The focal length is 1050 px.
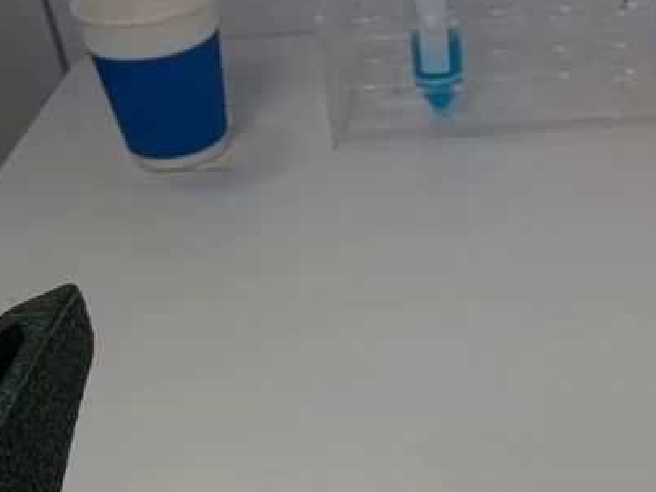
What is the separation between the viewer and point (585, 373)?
43.0 centimetres

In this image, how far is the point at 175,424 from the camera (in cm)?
44.1

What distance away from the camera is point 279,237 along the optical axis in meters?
0.56

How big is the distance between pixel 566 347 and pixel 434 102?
0.22 m

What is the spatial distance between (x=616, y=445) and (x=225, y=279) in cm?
22.0

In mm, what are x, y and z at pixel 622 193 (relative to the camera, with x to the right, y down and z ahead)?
(157, -28, 547)

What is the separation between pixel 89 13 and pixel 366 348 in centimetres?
26.8

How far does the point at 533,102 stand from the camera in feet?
2.04

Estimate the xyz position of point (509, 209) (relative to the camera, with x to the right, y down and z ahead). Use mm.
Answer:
(96, -19, 546)

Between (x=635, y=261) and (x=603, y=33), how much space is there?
19.7cm

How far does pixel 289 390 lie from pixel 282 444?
3.3cm

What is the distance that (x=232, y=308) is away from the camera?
19.93 inches

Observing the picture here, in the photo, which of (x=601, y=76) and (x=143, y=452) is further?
(x=601, y=76)

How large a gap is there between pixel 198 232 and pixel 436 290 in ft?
0.47

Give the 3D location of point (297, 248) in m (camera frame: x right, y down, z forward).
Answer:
(-0.014, 0.002, 0.544)

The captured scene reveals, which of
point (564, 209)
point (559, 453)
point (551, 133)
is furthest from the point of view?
point (551, 133)

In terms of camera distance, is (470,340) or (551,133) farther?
(551,133)

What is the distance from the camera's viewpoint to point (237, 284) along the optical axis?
525mm

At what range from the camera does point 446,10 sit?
0.59 meters

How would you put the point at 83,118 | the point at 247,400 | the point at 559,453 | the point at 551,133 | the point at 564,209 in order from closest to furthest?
the point at 559,453 → the point at 247,400 → the point at 564,209 → the point at 551,133 → the point at 83,118

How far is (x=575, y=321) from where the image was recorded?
0.46 m

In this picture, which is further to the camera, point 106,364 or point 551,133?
point 551,133

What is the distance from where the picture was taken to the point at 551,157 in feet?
1.93
